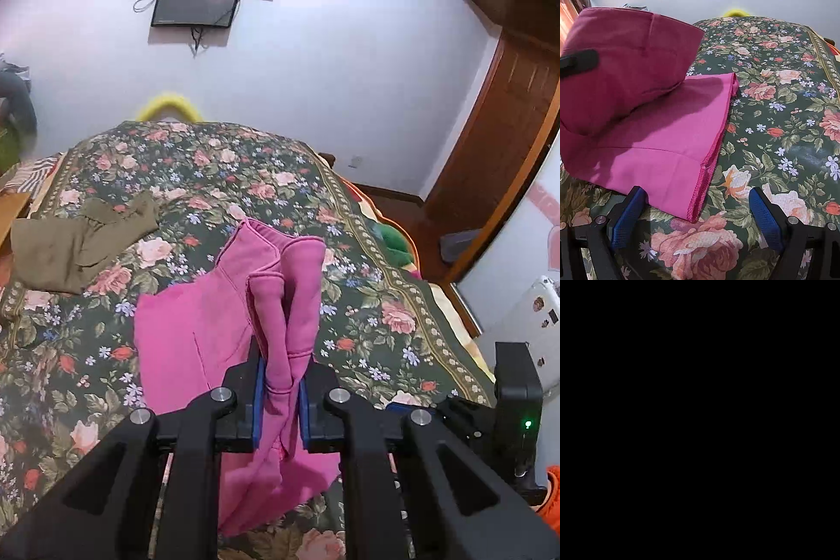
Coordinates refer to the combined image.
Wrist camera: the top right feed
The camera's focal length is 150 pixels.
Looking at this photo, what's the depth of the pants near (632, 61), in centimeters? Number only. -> 12.4
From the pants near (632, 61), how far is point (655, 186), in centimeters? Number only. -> 11.9
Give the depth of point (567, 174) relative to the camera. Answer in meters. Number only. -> 0.150
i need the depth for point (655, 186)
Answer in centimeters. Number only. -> 11.4
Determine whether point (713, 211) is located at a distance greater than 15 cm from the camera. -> nope
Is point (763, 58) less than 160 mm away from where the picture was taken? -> nope
